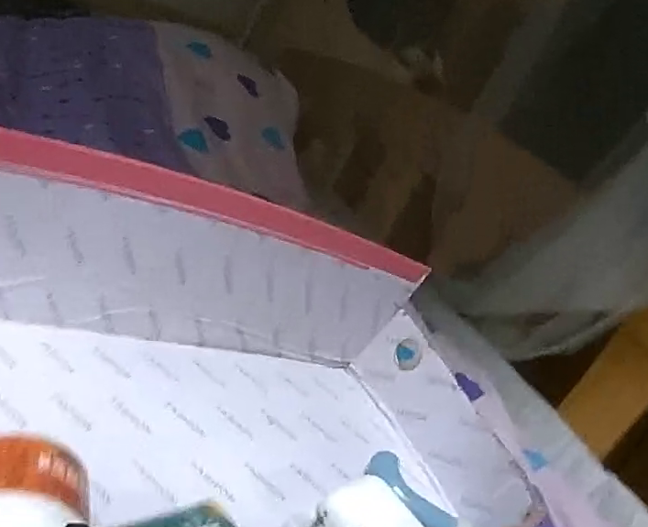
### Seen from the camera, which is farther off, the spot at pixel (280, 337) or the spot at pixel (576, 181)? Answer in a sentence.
Measured from the camera, the farther of the spot at pixel (280, 337) and the spot at pixel (576, 181) is the spot at pixel (576, 181).

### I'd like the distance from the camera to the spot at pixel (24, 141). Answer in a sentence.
Judging by eye, the spot at pixel (24, 141) is 19.1 cm from the camera.

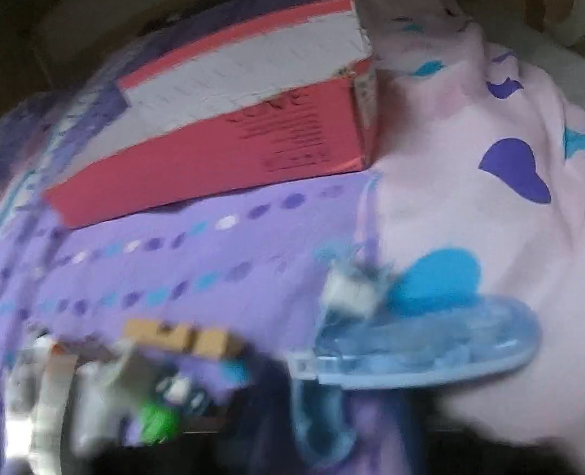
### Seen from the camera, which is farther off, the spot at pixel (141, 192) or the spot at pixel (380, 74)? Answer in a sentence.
Measured from the camera, the farther of the spot at pixel (141, 192) and the spot at pixel (380, 74) is the spot at pixel (380, 74).

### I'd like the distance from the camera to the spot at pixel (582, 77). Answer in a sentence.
Judging by eye, the spot at pixel (582, 77) is 23.8 cm from the camera.

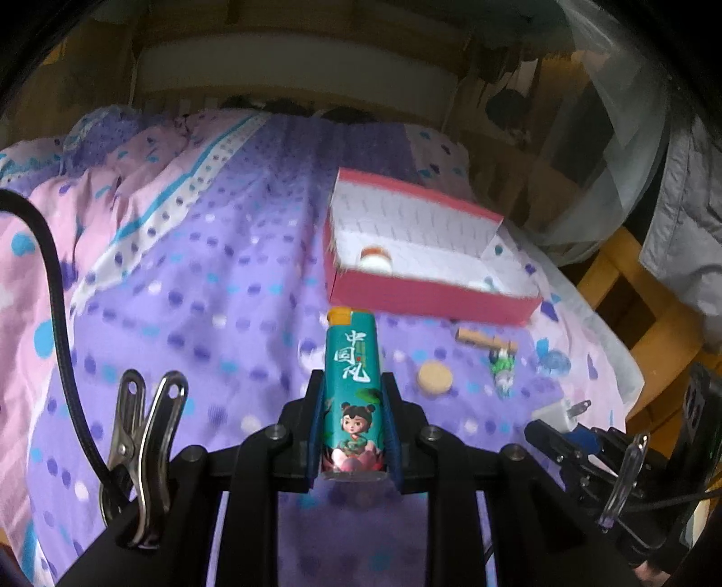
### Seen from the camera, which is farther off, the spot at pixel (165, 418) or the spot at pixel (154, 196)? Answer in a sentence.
Measured from the camera, the farther of the spot at pixel (165, 418) and the spot at pixel (154, 196) is the spot at pixel (154, 196).

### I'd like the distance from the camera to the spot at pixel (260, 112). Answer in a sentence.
Judging by eye, the spot at pixel (260, 112) is 73.6 cm from the camera.

